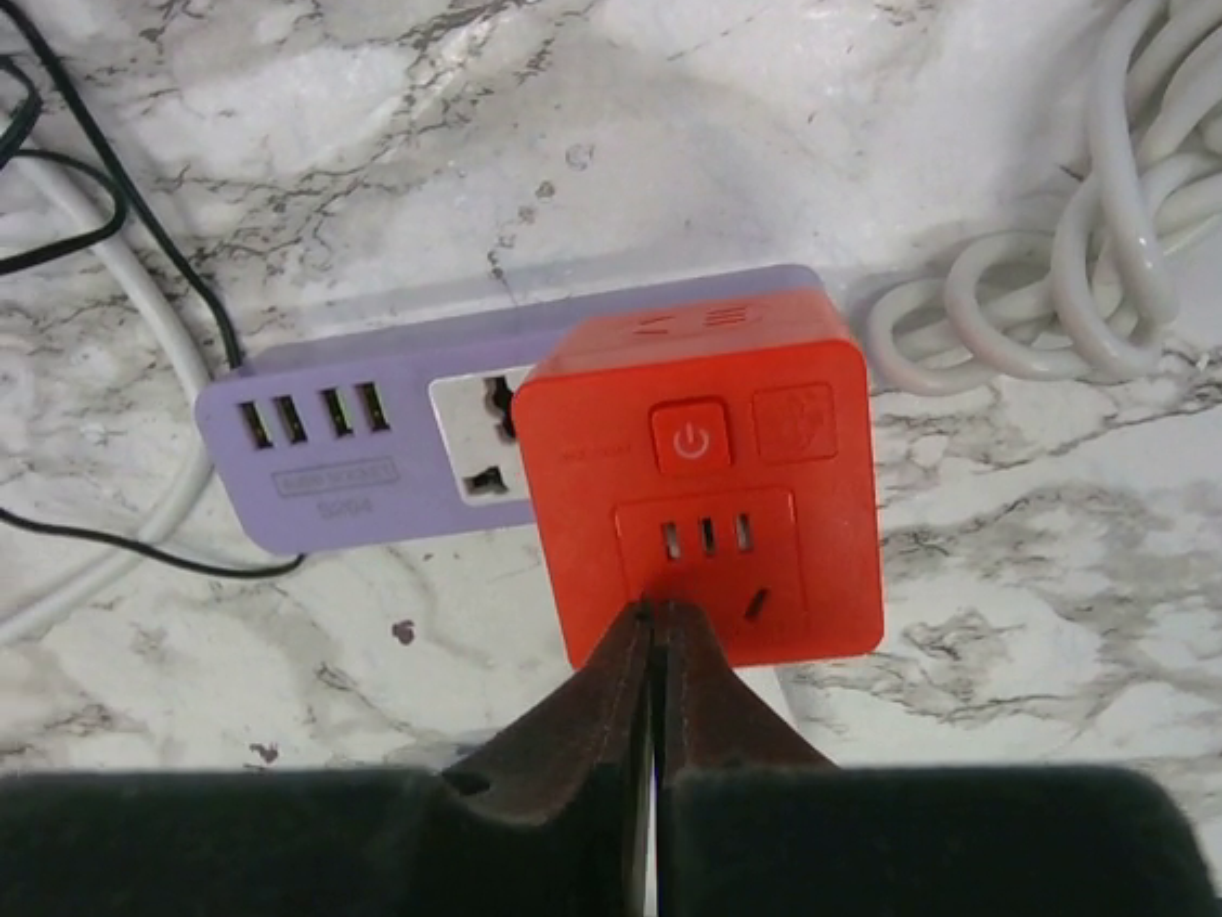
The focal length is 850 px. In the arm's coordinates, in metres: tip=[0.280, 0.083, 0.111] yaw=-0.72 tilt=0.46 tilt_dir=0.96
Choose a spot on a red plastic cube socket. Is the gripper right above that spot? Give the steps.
Red plastic cube socket: at (696, 436)
Going straight down, the gripper lands at: (699, 441)
Error right in the image ≈ 0.005 m
Error up in the image ≈ 0.034 m
Image right, in the arm's axes = (cos(yaw), sin(yaw)) = (cos(-0.72), sin(-0.72)) = (0.752, -0.659)
Image up, in the arm's axes = (-sin(yaw), cos(yaw)) = (0.659, 0.752)
Move = error right · image right + error up · image up = 0.005 · (0.752, -0.659) + 0.034 · (0.659, 0.752) = (0.026, 0.022) m
Target = tip + move = (0.280, 0.083) + (0.026, 0.022) = (0.306, 0.105) m
Distance to move = √(0.026² + 0.022²) = 0.034 m
Lined up (within 0.02 m)? 0.034 ≥ 0.02, so no
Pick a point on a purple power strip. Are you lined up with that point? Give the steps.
Purple power strip: at (326, 441)
Going straight down, the gripper lands at: (699, 441)
Error right in the image ≈ -0.091 m
Error up in the image ≈ 0.012 m
Image right, in the arm's axes = (cos(yaw), sin(yaw)) = (cos(-0.72), sin(-0.72)) = (0.752, -0.659)
Image up, in the arm's axes = (-sin(yaw), cos(yaw)) = (0.659, 0.752)
Move = error right · image right + error up · image up = -0.091 · (0.752, -0.659) + 0.012 · (0.659, 0.752) = (-0.061, 0.069) m
Target = tip + move = (0.280, 0.083) + (-0.061, 0.069) = (0.219, 0.152) m
Distance to move = √((-0.061)² + 0.069²) = 0.092 m
Lined up (within 0.02 m)? 0.092 ≥ 0.02, so no
